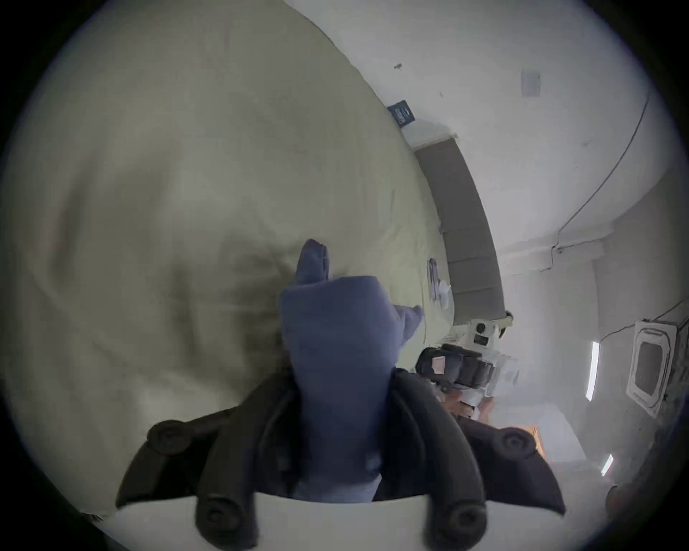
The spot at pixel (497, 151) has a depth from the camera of 111.7 cm.
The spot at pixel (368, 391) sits 7.6 cm from the camera.
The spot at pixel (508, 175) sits 138.6 cm from the camera.
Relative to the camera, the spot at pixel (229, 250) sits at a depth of 10.8 cm.
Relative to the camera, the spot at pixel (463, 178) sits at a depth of 94.5 cm.
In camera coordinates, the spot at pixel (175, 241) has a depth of 8.0 cm.
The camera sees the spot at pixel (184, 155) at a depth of 8.3 cm.
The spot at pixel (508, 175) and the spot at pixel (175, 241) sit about 231.9 cm from each other.
